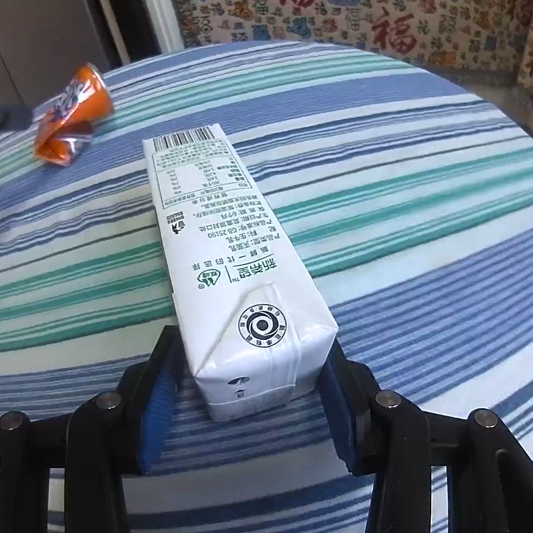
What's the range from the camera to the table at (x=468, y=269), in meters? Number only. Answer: 0.124
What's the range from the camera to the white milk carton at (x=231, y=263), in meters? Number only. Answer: 0.100
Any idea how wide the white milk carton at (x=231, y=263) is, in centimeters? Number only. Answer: 3.8
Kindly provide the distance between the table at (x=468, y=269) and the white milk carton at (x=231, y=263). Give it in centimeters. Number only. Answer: 10.4
